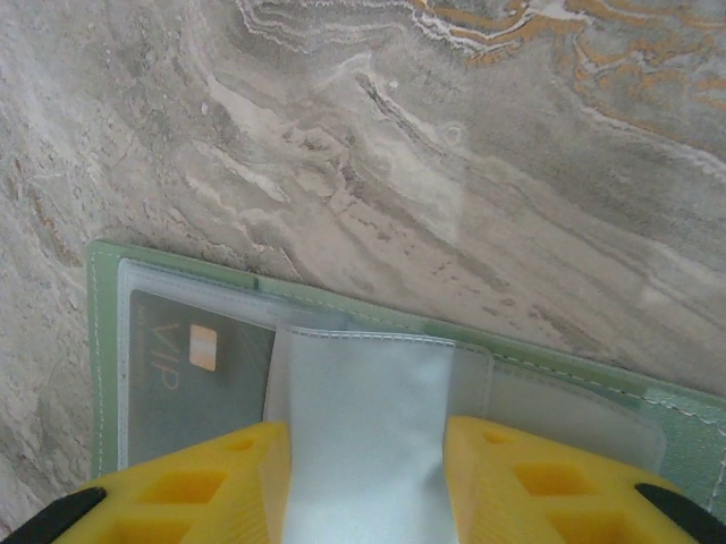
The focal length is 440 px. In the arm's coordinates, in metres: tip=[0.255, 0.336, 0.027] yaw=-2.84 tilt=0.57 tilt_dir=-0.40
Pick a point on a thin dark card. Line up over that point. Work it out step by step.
Thin dark card: pixel (197, 362)
Going straight down, the gripper lands at: (381, 428)
Error right in the image ≈ -0.049 m
Error up in the image ≈ 0.011 m
Image right, in the arm's axes = (cos(yaw), sin(yaw)) = (cos(-2.84), sin(-2.84)) = (-0.955, -0.297)
Image up, in the arm's axes = (-sin(yaw), cos(yaw)) = (0.297, -0.955)
Move = error right × image right + error up × image up = -0.049 × (-0.955, -0.297) + 0.011 × (0.297, -0.955) = (0.050, 0.004) m
Target = tip + move = (0.255, 0.336) + (0.050, 0.004) = (0.305, 0.340) m
Length of the move = √(0.050² + 0.004²) = 0.050 m
Lined up before moving (within 0.02 m)? 0.050 ≥ 0.02, so no
